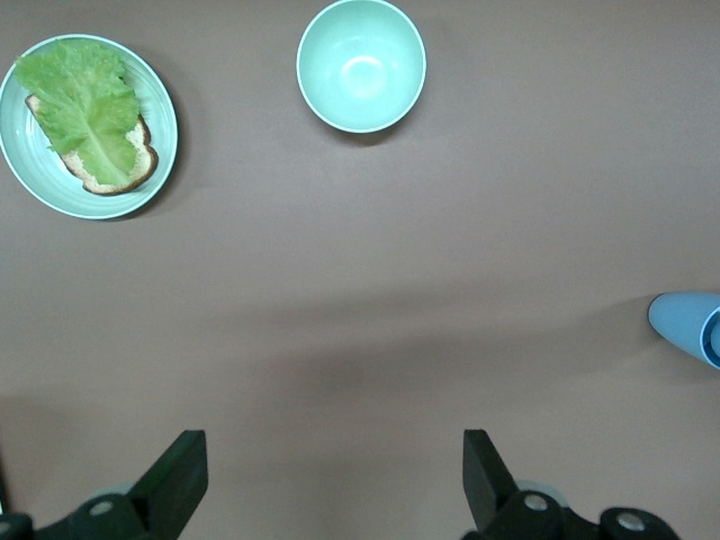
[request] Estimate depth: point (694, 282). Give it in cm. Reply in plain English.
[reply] The camera sees point (694, 282) at a depth of 54.5 cm.
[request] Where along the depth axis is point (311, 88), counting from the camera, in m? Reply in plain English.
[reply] Point (311, 88) is at a depth of 0.475 m.
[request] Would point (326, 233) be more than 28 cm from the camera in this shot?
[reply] Yes.
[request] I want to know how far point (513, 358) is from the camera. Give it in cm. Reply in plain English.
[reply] From the viewpoint of this photo, point (513, 358) is 55.8 cm away.
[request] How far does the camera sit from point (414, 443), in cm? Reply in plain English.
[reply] In this image, the depth of point (414, 443) is roughly 57.4 cm.
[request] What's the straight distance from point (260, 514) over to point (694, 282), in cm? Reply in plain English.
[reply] The Euclidean distance from point (260, 514) to point (694, 282) measures 64.3 cm.
